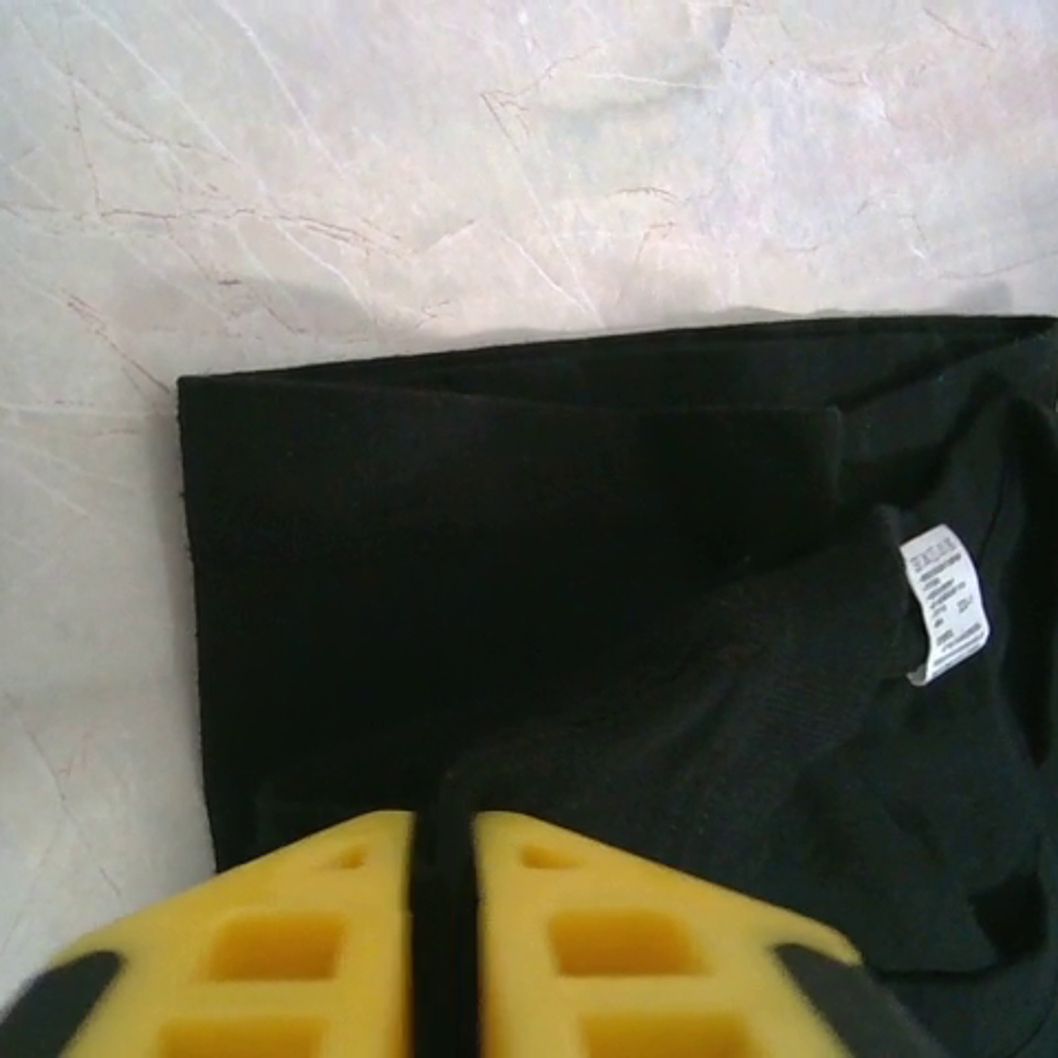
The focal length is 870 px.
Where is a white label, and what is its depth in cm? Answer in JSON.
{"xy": [942, 574], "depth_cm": 17.2}
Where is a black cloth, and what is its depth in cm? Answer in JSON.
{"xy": [578, 585], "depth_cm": 14.3}
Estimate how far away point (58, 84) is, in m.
0.11
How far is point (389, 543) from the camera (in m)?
0.13
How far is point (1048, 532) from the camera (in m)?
0.22
